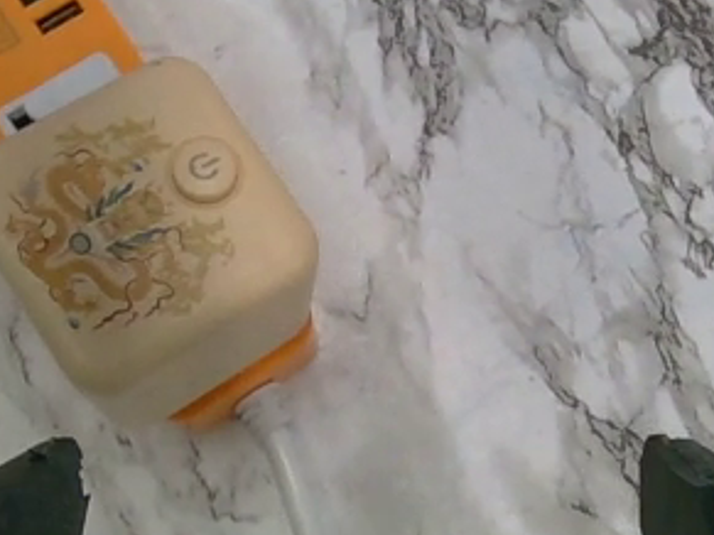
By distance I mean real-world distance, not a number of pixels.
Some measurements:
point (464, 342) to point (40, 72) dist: 13.8 centimeters.
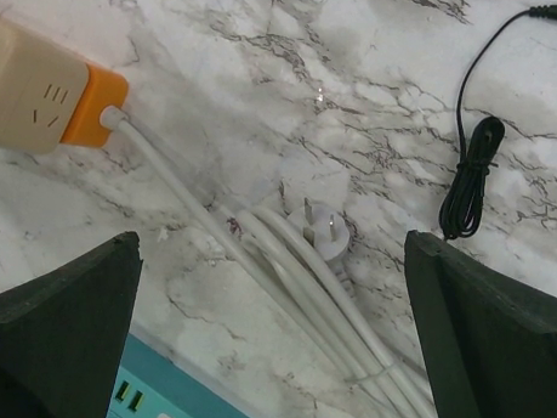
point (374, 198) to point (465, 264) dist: 15.2 centimeters.
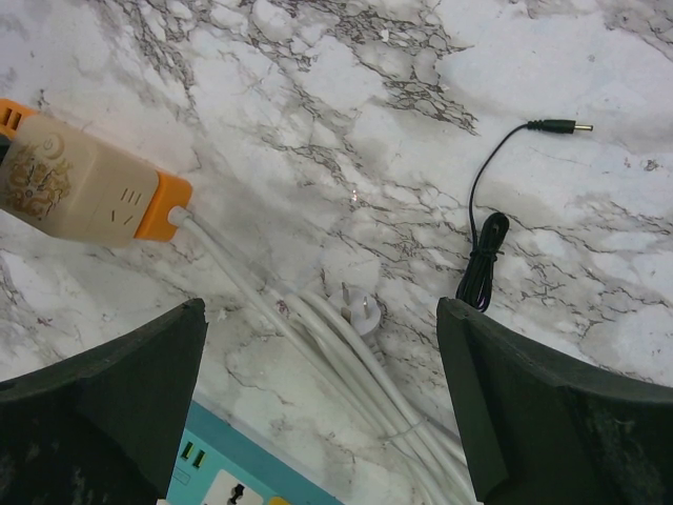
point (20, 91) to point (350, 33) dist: 27.6 centimeters.
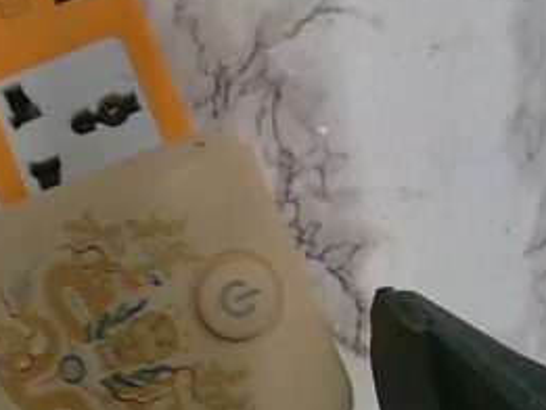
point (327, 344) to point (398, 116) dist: 11.1 centimeters.
